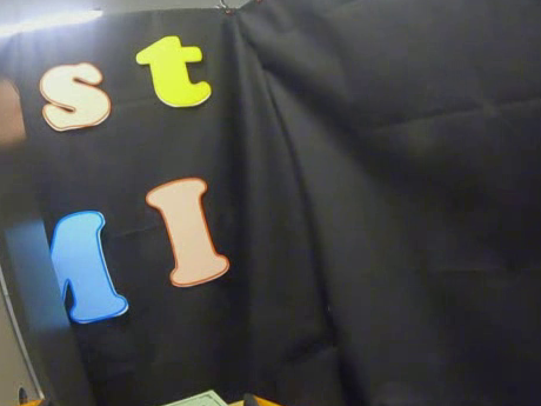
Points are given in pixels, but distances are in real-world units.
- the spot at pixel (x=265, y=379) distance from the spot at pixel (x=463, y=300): 58.2 centimetres
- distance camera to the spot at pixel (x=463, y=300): 73.2 centimetres
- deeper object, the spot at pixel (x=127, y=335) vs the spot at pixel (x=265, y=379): The spot at pixel (x=265, y=379)
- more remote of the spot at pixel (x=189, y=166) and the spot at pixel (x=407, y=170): The spot at pixel (x=189, y=166)
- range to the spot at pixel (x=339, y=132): 92.3 centimetres
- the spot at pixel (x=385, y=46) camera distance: 80.2 centimetres
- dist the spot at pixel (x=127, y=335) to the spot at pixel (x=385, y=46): 100.7 centimetres
